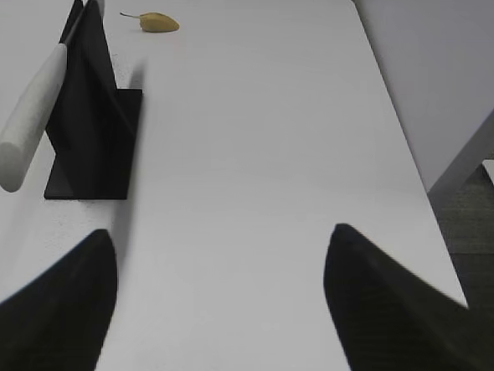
(1) Tell me which way, left or right, the TCP should go for the knife stand seen at (92,123).
Solution: Left.
(2) How much further along its pointing direction must the tool tip go to reach the level of the knife stand seen at (92,123) (centimetres)? No need to be exact.
Solution: 28 cm.
